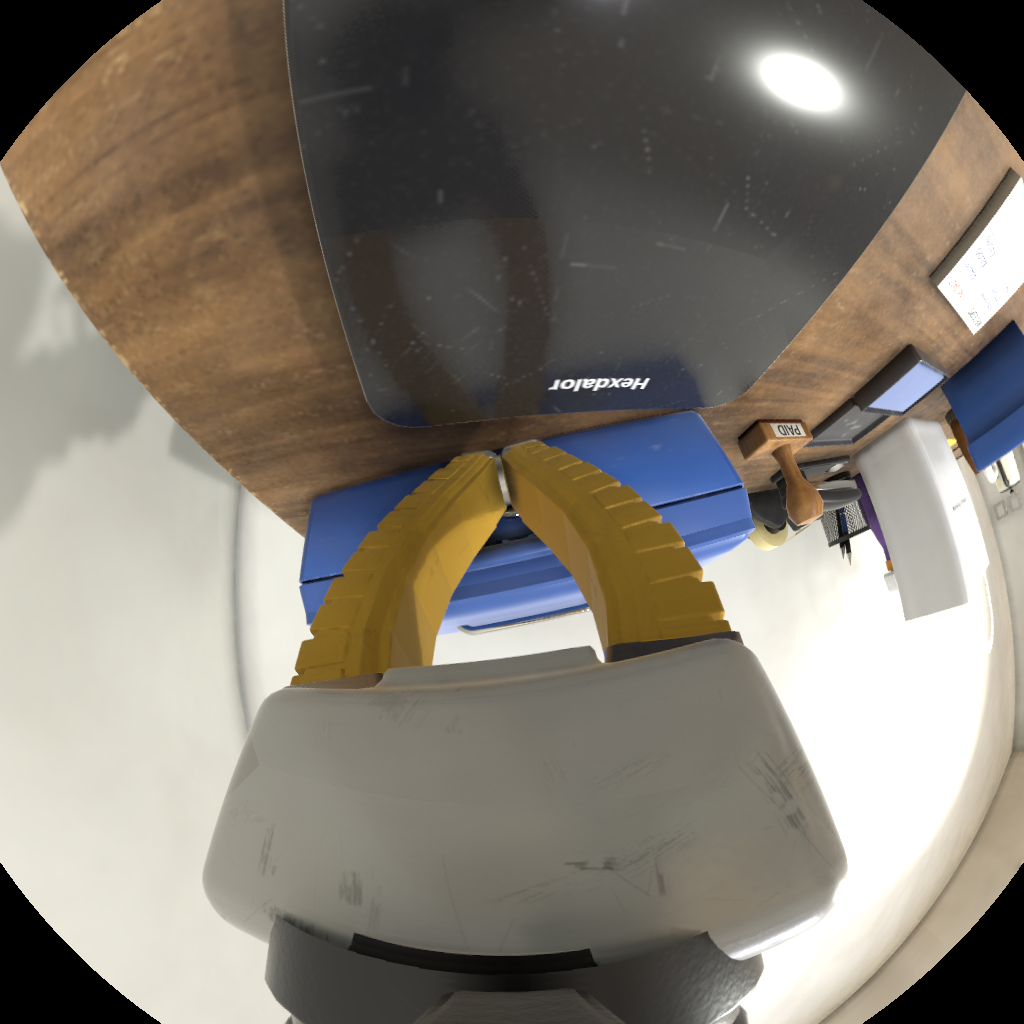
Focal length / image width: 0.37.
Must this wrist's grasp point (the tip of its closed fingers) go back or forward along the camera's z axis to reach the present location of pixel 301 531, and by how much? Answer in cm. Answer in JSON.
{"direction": "forward", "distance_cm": 8.1}

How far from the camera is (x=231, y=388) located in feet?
0.359

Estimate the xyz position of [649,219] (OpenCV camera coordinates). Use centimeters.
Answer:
(3.4, -7.2, 6.8)

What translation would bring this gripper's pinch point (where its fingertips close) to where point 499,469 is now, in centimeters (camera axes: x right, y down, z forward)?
(-0.1, -0.2, -1.7)

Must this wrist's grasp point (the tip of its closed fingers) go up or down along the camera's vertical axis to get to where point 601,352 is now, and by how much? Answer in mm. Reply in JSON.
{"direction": "up", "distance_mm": 38}

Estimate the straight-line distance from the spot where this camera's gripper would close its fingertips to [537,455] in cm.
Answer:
3.0

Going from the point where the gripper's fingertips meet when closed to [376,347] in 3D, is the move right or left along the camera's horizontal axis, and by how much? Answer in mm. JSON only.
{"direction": "left", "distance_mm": 35}

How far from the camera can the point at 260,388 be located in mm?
115

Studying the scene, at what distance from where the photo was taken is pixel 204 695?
10.84 inches

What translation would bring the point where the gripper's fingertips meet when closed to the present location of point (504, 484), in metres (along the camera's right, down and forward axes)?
(0.001, 0.005, -0.017)

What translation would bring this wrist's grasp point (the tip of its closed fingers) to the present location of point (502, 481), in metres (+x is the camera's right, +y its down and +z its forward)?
(0.000, 0.003, -0.017)

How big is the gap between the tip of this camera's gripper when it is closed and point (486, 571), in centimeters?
4.4

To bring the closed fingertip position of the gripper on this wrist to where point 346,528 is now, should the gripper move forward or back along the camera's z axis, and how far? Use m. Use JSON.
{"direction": "forward", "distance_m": 0.020}

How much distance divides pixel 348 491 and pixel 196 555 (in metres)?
0.306

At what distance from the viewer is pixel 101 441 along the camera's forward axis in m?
0.178

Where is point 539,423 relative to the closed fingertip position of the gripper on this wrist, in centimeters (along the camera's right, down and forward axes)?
(1.7, -2.9, 1.6)

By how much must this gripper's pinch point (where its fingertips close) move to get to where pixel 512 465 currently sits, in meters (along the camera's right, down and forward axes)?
(0.004, -0.002, -0.023)

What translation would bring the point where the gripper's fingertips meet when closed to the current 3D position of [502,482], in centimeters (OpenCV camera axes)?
(0.0, 0.4, -1.7)

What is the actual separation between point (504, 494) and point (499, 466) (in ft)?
0.038

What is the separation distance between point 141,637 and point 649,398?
0.430 meters
